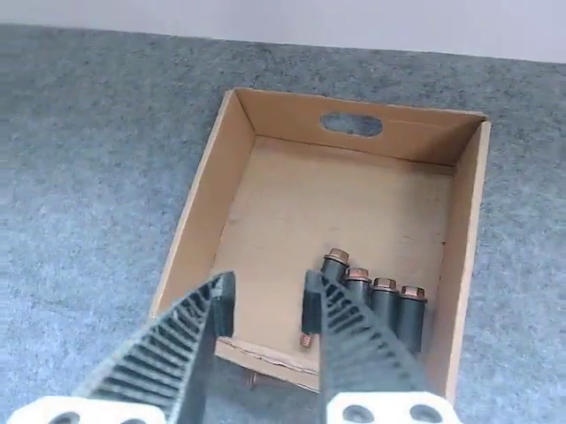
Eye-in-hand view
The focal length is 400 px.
Out of the spot at pixel (150, 56) and the cardboard box at (212, 213), which is closer in?
Answer: The cardboard box at (212, 213)
Looking at this photo, what's the depth of the spot at pixel (376, 367)?
Answer: Approx. 3.5 inches
Determine whether the spot at pixel (225, 240) is positioned at a distance of less than 25 inches from the camera. Write 1 for yes and 0 for no.
Answer: 1
The spot at pixel (523, 122) or the spot at pixel (217, 323): which one is farther away from the camera?
Answer: The spot at pixel (523, 122)
In this picture, how far from the camera is the spot at pixel (309, 147)?
Answer: Approx. 14.1 inches
How far off is the spot at pixel (52, 213) from whoever took this picture?
Answer: Approx. 15.9 inches
